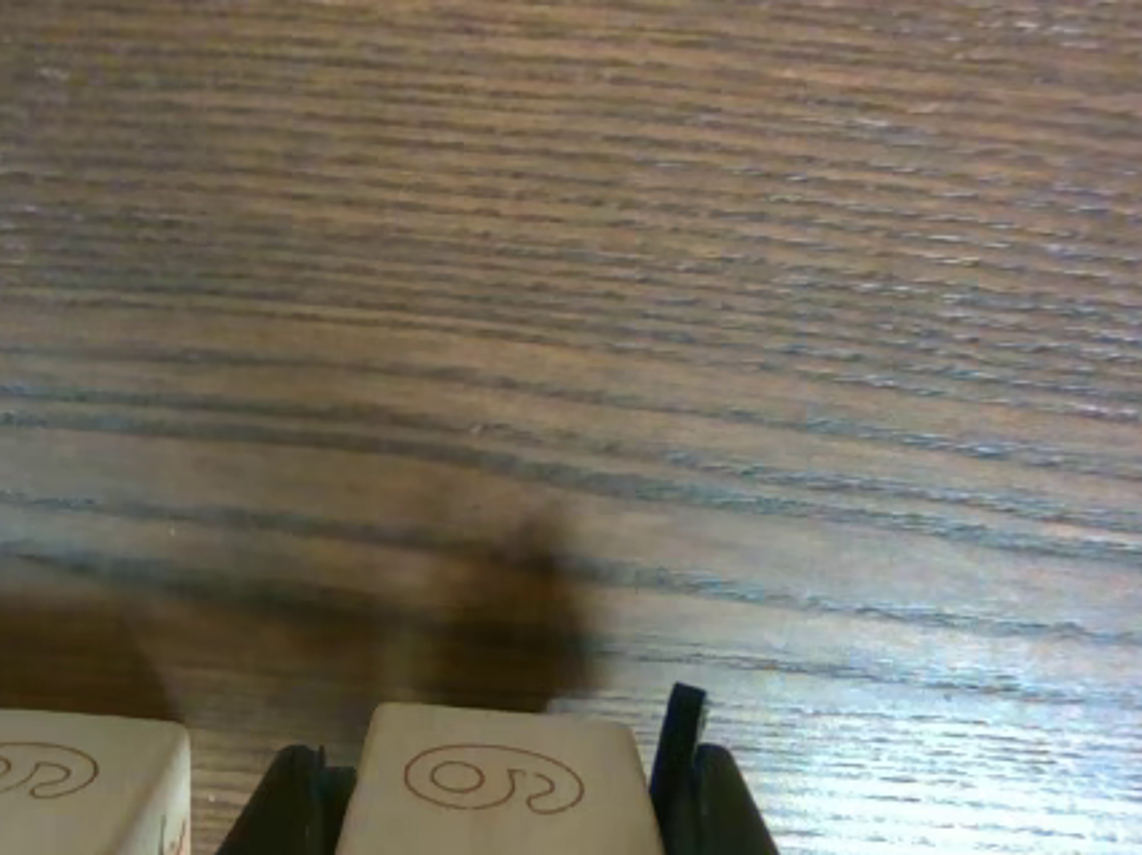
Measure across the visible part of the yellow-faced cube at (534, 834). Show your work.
True span ≈ 2.5 cm
Edge pixels: (341, 834), (658, 834)
Apparent span = 658 − 341 = 317 px
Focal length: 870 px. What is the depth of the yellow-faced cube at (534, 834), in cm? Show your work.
Depth = focal length × true span ÷ apparent span = 870 × 2.5 ÷ 317 = 6.9 cm
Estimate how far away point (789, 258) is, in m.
0.102
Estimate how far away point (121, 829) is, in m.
0.079
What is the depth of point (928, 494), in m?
0.108
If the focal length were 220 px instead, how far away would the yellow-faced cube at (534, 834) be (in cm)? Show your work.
Depth = focal length × true span ÷ apparent span = 220 × 2.5 ÷ 317 = 1.7 cm
